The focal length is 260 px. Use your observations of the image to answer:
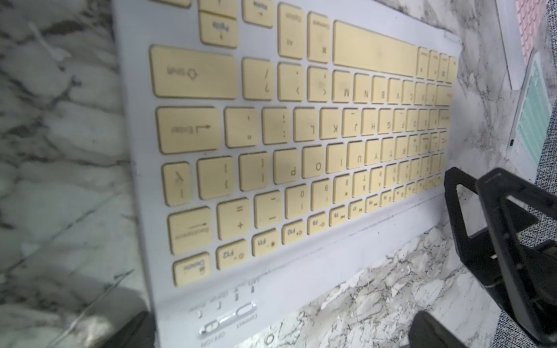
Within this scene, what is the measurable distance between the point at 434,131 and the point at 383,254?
102 millimetres

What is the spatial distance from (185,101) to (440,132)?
0.693 feet

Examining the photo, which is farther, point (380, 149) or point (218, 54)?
point (380, 149)

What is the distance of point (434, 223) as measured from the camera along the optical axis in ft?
0.801

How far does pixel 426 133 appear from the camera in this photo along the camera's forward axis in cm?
20.3

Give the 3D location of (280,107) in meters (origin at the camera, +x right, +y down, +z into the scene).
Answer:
(0.001, -0.026, 0.111)

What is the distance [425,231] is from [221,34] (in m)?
0.233

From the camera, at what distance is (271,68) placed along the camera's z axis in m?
0.106

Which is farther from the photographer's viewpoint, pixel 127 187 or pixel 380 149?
pixel 380 149

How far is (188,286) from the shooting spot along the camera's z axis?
3.90 inches

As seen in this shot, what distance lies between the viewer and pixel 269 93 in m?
0.107

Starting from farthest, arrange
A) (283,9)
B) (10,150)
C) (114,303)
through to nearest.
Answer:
(283,9), (114,303), (10,150)

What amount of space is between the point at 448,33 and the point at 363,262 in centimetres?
17.8

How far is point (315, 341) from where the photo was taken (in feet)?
0.522

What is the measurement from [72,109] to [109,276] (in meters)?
0.049

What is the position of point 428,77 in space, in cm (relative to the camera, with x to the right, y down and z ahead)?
(10.9, -6.6, 19.1)

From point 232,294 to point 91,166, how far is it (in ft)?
0.235

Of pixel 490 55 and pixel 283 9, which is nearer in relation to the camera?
pixel 283 9

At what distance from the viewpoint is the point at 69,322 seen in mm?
78

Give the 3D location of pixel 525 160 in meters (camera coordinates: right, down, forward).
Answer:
(0.424, -0.021, 0.449)

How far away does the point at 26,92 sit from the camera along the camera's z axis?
66 millimetres

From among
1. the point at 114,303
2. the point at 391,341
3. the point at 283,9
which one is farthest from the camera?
the point at 391,341

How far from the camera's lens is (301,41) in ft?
0.373
